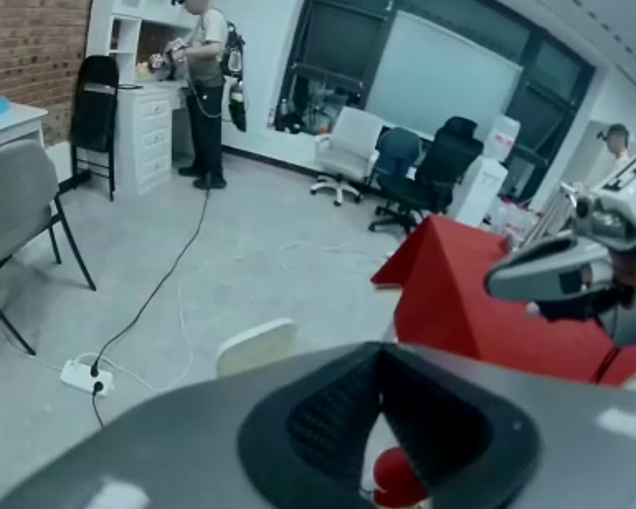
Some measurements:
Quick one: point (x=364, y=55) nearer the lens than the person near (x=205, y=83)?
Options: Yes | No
No
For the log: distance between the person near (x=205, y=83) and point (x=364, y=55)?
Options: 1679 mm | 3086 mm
1679 mm
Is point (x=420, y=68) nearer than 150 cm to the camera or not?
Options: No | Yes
No
